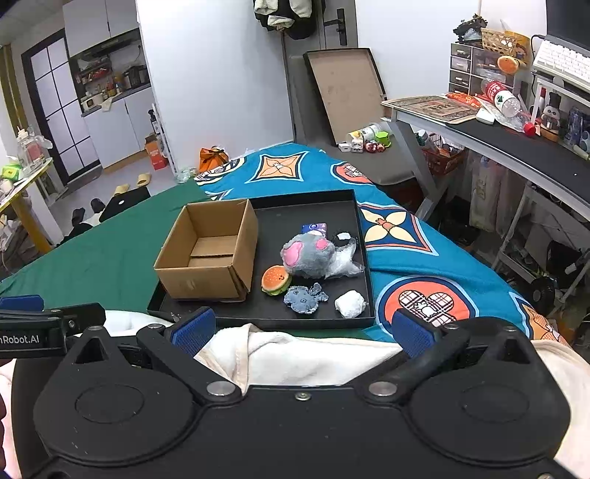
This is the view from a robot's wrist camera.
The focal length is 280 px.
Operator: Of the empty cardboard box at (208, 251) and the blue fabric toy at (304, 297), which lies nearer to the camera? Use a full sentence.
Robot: Of the two, the empty cardboard box at (208, 251) and the blue fabric toy at (304, 297), the one nearest the camera is the blue fabric toy.
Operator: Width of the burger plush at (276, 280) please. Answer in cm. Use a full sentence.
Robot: The real-world width of the burger plush at (276, 280) is close to 4.7 cm.
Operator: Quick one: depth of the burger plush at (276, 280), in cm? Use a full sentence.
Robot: The burger plush at (276, 280) is at a depth of 45.1 cm.
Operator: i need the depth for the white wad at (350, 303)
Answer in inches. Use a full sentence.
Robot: Along the camera's viewing axis, the white wad at (350, 303) is 16.1 in out.
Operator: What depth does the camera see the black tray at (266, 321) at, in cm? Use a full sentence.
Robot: The black tray at (266, 321) is at a depth of 40.1 cm.
